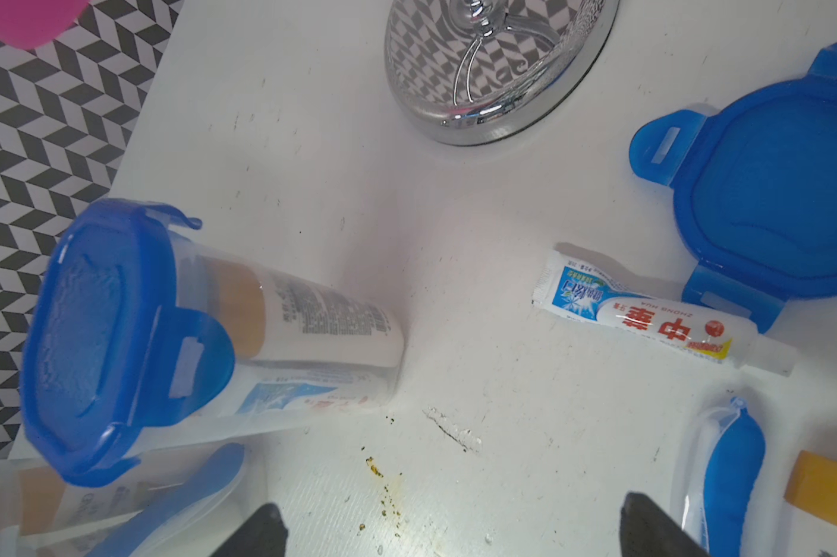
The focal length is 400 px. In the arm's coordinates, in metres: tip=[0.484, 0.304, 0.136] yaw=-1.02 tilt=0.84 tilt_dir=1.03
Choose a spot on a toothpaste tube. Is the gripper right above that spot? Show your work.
Toothpaste tube: pixel (577, 292)
Going straight down, the gripper lands at: (537, 465)
Offset right in the picture ≈ 0.026 m
Offset up in the picture ≈ 0.077 m
Picture right, in the arm's axes = (cos(yaw), sin(yaw)) = (cos(-1.02), sin(-1.02)) = (0.523, -0.852)
Picture up, in the arm's axes = (-sin(yaw), cos(yaw)) = (0.852, 0.523)
Move = offset right · picture right + offset up · picture up = 0.026 · (0.523, -0.852) + 0.077 · (0.852, 0.523) = (0.079, 0.018) m
Goal = tip + move = (0.484, 0.304) + (0.079, 0.018) = (0.563, 0.322) m
Length of the move = √(0.079² + 0.018²) = 0.081 m
Lined up (within 0.02 m)? 0.081 ≥ 0.02, so no
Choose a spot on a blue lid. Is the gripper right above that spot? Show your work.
Blue lid: pixel (109, 334)
Going straight down, the gripper lands at: (537, 465)
Offset right in the picture ≈ -0.094 m
Offset up in the picture ≈ 0.044 m
Picture right, in the arm's axes = (cos(yaw), sin(yaw)) = (cos(-1.02), sin(-1.02)) = (0.523, -0.852)
Picture up, in the arm's axes = (-sin(yaw), cos(yaw)) = (0.852, 0.523)
Move = offset right · picture right + offset up · picture up = -0.094 · (0.523, -0.852) + 0.044 · (0.852, 0.523) = (-0.012, 0.103) m
Goal = tip + move = (0.484, 0.304) + (-0.012, 0.103) = (0.472, 0.407) m
Length of the move = √((-0.012)² + 0.103²) = 0.104 m
Lined up (within 0.02 m)? 0.104 ≥ 0.02, so no
